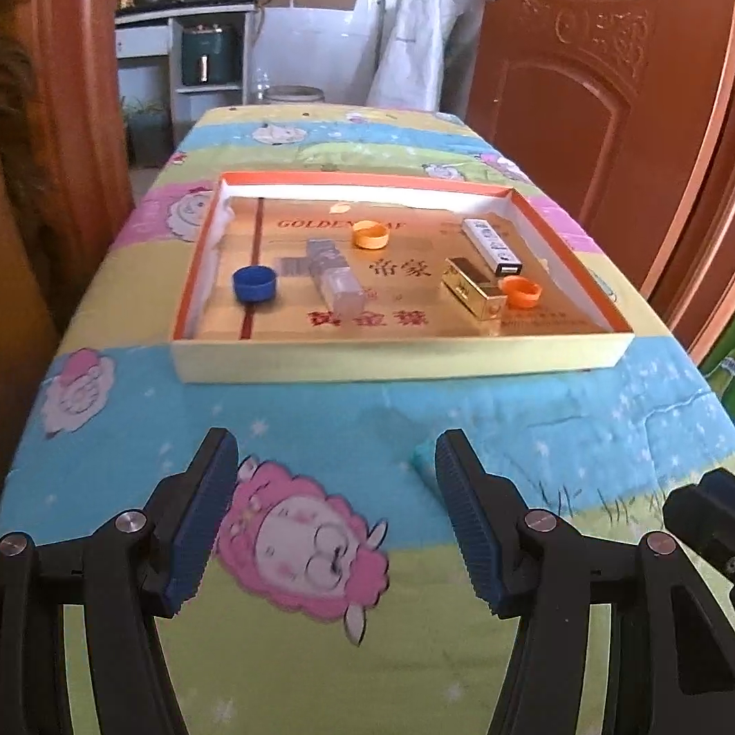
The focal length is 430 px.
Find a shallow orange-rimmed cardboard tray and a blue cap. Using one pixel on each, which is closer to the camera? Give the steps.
Shallow orange-rimmed cardboard tray: at (256, 200), depth ≈ 38.8 cm
Blue cap: at (256, 281), depth ≈ 27.9 cm
Comparison: 27.9 < 38.8
Closer: blue cap
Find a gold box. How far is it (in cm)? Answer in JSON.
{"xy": [471, 287], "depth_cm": 28.3}
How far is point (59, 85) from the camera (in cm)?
22.7
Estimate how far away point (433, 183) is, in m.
0.40
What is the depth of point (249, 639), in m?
0.14
